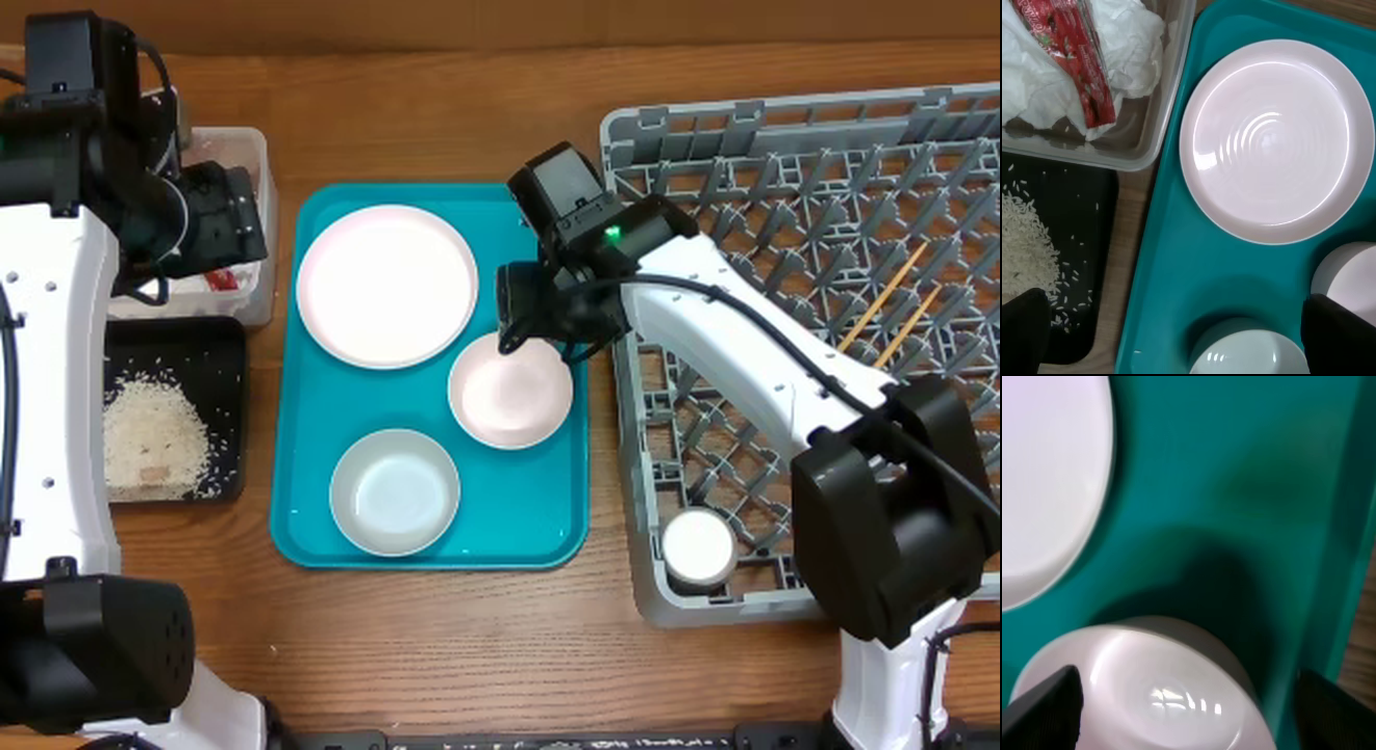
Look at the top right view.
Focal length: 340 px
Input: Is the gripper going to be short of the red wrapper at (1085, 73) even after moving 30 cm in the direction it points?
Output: No.
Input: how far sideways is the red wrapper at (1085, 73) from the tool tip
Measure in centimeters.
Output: 7.2 cm left.
